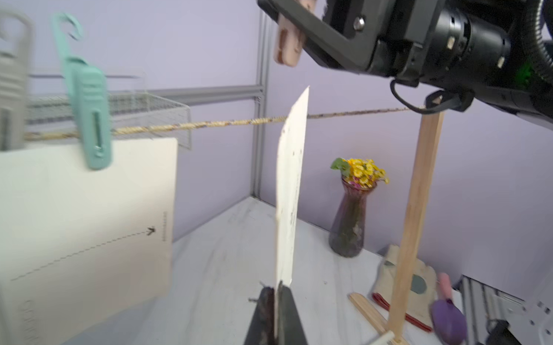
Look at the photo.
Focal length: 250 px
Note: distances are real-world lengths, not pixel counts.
The direct distance between the spot at pixel (202, 59) and the spot at pixel (22, 130) works out to 59.3 centimeters.
Of the spot at pixel (22, 130) and the spot at pixel (494, 332), the camera is closer to the spot at pixel (22, 130).
Taking the spot at pixel (74, 187) as the reference, the spot at pixel (151, 86) is farther away by 40.6 centimeters.
Going straight from the spot at pixel (151, 86) to the spot at pixel (494, 332) covers 78.4 centimeters.
Between the spot at pixel (105, 262) and the spot at pixel (454, 221), the distance is 79.8 centimeters.
Measured from the camera, the farther of the spot at pixel (202, 59) and the spot at pixel (105, 262) is the spot at pixel (202, 59).
The distance between the lens and the spot at pixel (454, 221) is 69.0 centimeters.
